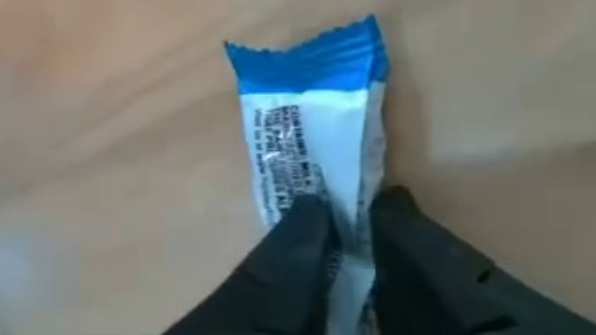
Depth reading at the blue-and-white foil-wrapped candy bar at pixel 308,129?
approx. 3.9 in

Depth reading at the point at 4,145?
approx. 7.2 in

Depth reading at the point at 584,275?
approx. 3.0 in

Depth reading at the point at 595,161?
approx. 2.9 in

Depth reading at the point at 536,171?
approx. 3.1 in

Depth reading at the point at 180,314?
approx. 5.5 in

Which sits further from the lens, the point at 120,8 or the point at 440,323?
the point at 120,8

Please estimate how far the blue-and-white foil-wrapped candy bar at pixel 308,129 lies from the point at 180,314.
approx. 2.5 in

